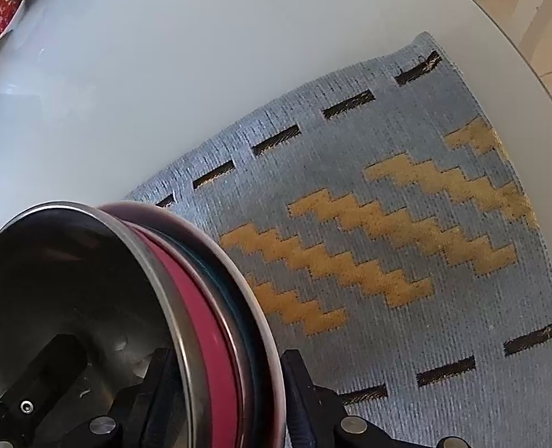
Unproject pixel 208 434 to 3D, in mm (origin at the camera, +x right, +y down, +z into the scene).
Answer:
(-14, 49, 68)

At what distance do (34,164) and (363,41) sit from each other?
29.4cm

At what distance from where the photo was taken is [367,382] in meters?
0.131

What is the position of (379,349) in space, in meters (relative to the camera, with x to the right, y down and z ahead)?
(0.044, 0.050, 0.132)

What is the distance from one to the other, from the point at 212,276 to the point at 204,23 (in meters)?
0.185

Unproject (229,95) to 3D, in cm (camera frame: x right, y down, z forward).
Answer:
(-2.4, -7.2, 18.2)

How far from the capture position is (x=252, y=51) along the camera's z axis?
0.181m

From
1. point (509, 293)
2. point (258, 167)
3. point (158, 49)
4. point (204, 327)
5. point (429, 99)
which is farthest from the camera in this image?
point (158, 49)

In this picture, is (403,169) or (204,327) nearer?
(204,327)

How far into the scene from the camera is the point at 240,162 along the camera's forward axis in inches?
6.72

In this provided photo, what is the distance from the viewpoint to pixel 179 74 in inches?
7.91

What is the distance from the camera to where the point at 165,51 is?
0.210m

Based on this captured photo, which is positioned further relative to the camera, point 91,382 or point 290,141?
point 290,141

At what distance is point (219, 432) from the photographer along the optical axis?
0.074 meters

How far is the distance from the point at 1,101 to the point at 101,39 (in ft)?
0.790

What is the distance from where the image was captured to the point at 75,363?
11.2cm

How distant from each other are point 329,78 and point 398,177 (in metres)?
0.059

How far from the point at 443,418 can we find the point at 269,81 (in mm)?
179

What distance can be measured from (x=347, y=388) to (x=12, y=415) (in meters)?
0.134

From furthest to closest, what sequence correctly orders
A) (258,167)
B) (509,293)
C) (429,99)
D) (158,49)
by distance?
(158,49)
(258,167)
(429,99)
(509,293)

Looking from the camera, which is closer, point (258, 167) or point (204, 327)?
point (204, 327)

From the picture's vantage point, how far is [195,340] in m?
0.075

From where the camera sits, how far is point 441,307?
125 millimetres
